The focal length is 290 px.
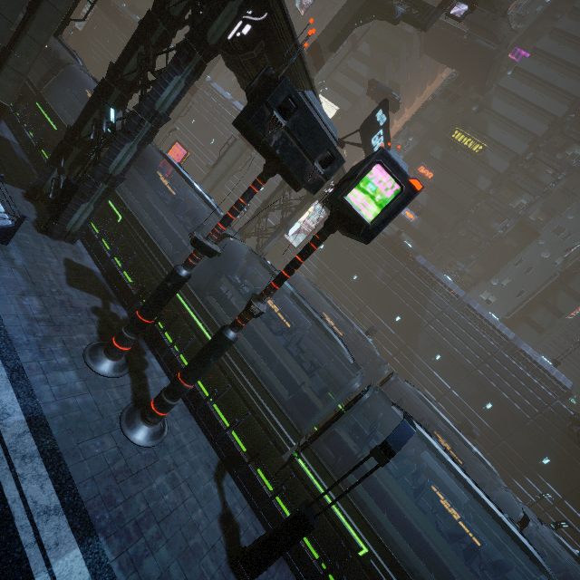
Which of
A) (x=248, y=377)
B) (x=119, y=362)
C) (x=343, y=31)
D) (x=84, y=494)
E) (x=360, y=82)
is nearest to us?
(x=84, y=494)

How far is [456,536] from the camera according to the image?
8.70m

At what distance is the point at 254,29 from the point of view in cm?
1096

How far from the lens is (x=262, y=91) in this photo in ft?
22.7

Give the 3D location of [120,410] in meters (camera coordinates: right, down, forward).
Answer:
(-4.80, 3.42, 8.19)

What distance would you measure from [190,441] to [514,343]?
1241 inches

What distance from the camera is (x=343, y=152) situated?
5772 cm

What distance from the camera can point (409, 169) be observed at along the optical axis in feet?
149

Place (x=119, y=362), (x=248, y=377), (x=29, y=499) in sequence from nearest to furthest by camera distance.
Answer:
(x=29, y=499), (x=119, y=362), (x=248, y=377)

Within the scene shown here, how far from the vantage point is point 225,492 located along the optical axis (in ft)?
28.4

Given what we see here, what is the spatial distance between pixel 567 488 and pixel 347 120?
2209 inches

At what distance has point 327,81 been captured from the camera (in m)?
42.7

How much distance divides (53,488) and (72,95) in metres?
20.7

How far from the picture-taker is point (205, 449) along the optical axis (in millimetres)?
9328

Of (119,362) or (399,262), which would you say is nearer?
(119,362)

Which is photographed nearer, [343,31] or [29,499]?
[29,499]

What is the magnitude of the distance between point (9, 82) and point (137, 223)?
10004 mm

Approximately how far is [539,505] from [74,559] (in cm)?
3668

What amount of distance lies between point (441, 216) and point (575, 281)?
18.7 meters

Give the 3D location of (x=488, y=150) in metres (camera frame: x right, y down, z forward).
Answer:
(26.75, -18.71, 39.00)

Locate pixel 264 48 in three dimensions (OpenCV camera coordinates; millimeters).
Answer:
(-1042, -9747, 11703)

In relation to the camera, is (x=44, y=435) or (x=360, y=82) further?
(x=360, y=82)

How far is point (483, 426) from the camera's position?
28.1m
